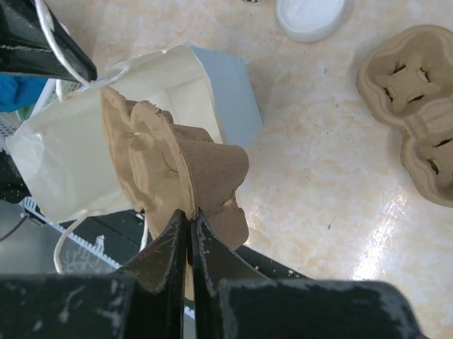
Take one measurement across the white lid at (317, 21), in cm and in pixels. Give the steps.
Actual span ≈ 8.2 cm
Edge pixels: (278, 21), (339, 21)
Span in pixels = 339 − 278 = 61 px
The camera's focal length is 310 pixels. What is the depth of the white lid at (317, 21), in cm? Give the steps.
Distance from the camera = focal length × actual span ÷ span in pixels = 310 × 8.2 ÷ 61 = 41.7 cm
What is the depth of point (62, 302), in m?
0.031
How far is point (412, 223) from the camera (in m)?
0.418
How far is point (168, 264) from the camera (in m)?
0.082
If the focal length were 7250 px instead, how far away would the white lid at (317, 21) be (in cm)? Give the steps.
Distance from the camera = focal length × actual span ÷ span in pixels = 7250 × 8.2 ÷ 61 = 974.6 cm
